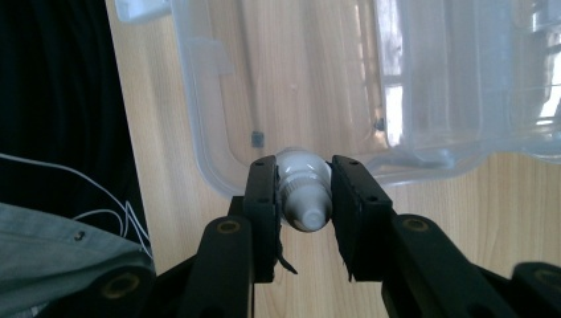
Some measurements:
- The small white plastic bottle @ x=303, y=190 and the surface at x=400, y=137: distance? Reply in plain English.
- As the crow flies, the small white plastic bottle @ x=303, y=190 to the surface at x=400, y=137 is 0.219 meters.
- The surface at x=185, y=192 and the surface at x=349, y=301: distance? Reply in plain English.
- As the crow flies, the surface at x=185, y=192 to the surface at x=349, y=301 is 0.202 meters.
- The surface at x=57, y=194 and the surface at x=469, y=15: distance? Reply in plain English.
- As the crow flies, the surface at x=57, y=194 to the surface at x=469, y=15 is 0.426 meters.
- The surface at x=262, y=100 and the surface at x=208, y=125: distance? Reply in plain English.
- As the crow flies, the surface at x=262, y=100 to the surface at x=208, y=125 is 0.056 meters.
- What's the camera depth reading for the small white plastic bottle @ x=303, y=190? Reply in plain English.
- The estimated depth of the small white plastic bottle @ x=303, y=190 from the camera is 0.093 meters.
- Camera distance of the surface at x=262, y=100? Reply in plain English.
- In camera coordinates, the surface at x=262, y=100 has a depth of 0.268 meters.
